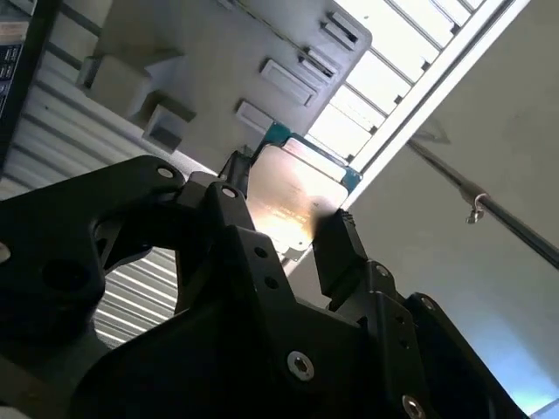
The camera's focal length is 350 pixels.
What's the range from the camera to the surface at x=410, y=271?
A) 543.8 cm
B) 153.9 cm
C) 289.3 cm
B
What's the range from the camera to the cpu at x=292, y=195?
A) 3.8 cm
B) 9.3 cm
C) 14.5 cm
D) 6.0 cm
C
What's the range from the camera to the surface at x=472, y=92?
A) 59.7 cm
B) 117.8 cm
B
What's the range from the camera to the surface at x=527, y=101?
A) 396.5 cm
B) 721.8 cm
C) 217.8 cm
D) 119.7 cm
D
What's the range from the camera to the surface at x=275, y=344?
A) 6.2 cm
B) 4.4 cm
A
What's the range from the camera to the surface at x=491, y=157?
A) 129.0 cm
B) 77.9 cm
C) 213.6 cm
D) 353.6 cm
A
Depth-wise, which is further back, the surface at x=357, y=23 or the surface at x=425, y=317?
A) the surface at x=357, y=23
B) the surface at x=425, y=317
A
